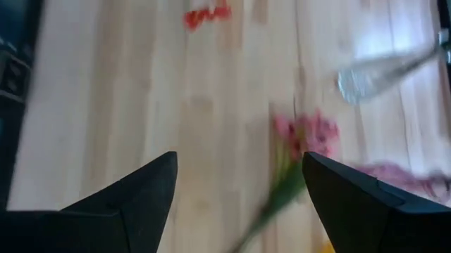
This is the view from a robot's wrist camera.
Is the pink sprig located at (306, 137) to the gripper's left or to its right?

Right, that's it.

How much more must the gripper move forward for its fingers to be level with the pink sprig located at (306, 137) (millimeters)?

167 mm along the approach axis.

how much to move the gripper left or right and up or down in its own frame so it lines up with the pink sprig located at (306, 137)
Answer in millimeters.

Move the gripper 92 mm to the right and 60 mm down.

